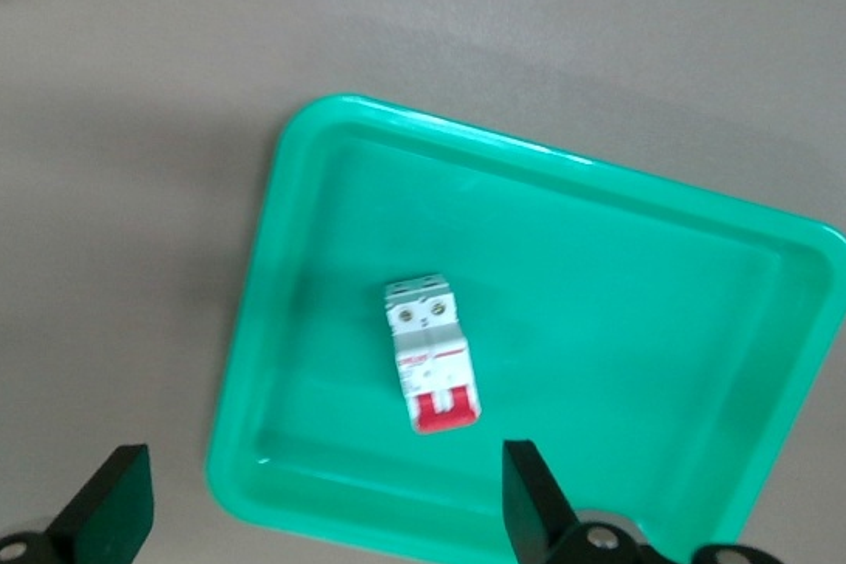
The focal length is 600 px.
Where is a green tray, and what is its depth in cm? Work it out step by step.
Position in the image: (649, 318)
Endpoints: (245, 294), (789, 430)
Span in pixels = sqrt((789 - 245)^2 + (430 - 294)^2) = 561 px
Physical span ≈ 32.7 cm
Depth = focal length * physical span / span in pixels = 600 * 32.7 / 561 = 35.0 cm
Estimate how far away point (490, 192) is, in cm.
34.4
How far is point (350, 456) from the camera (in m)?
0.38
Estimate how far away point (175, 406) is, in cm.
37.5
